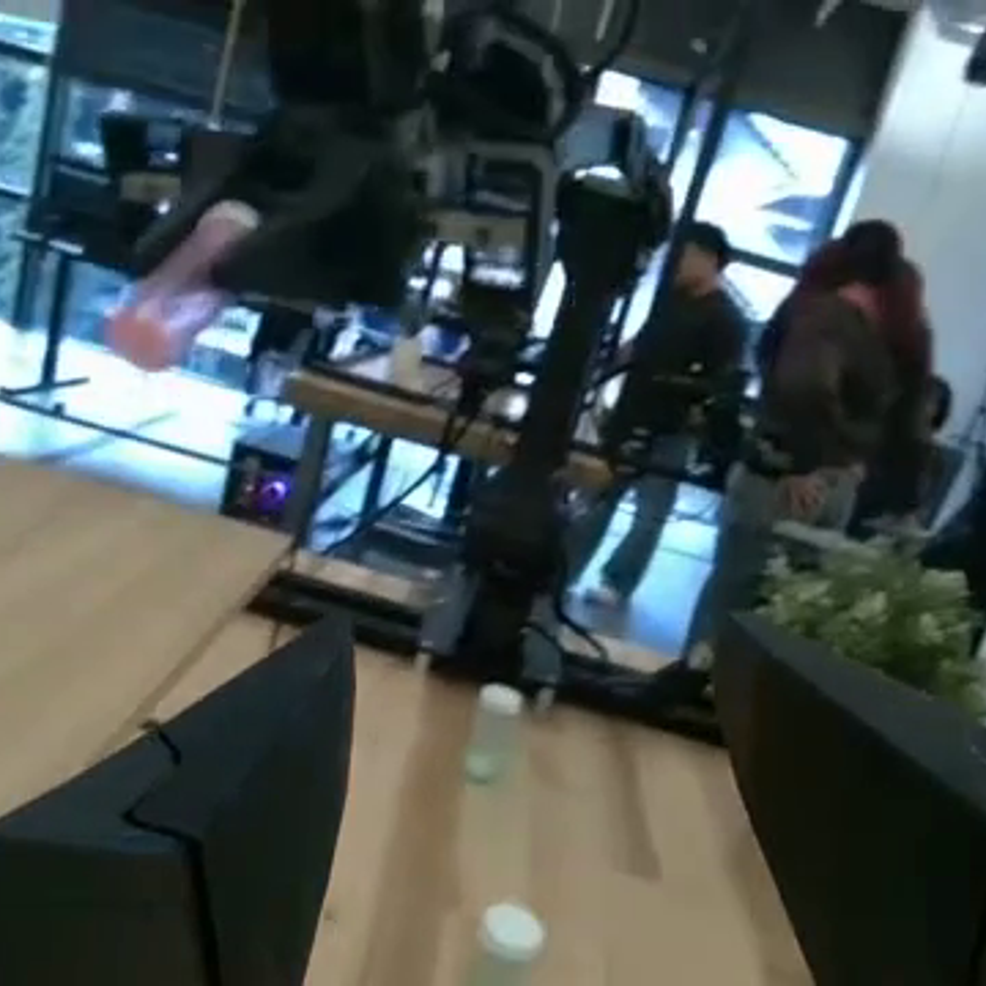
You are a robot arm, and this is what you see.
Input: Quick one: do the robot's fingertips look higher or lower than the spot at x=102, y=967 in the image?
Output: Higher
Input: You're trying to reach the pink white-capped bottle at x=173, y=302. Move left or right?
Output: Left
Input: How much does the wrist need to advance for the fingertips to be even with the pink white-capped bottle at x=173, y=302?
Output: 17.3 cm
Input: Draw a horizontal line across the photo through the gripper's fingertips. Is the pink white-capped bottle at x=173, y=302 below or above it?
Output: Above
